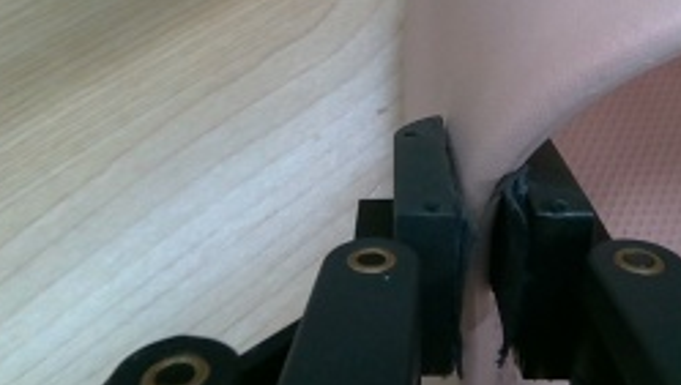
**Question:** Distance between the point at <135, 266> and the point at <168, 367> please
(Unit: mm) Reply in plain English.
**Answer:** 98 mm

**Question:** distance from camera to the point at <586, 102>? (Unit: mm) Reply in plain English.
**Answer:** 77 mm.

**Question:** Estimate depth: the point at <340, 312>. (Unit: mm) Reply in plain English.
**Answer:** 67 mm or so.

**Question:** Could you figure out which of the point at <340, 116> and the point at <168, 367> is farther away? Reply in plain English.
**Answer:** It would be the point at <340, 116>.

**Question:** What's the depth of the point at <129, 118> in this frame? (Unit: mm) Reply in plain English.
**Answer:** Depth: 166 mm.

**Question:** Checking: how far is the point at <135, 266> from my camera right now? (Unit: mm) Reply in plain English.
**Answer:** 157 mm.

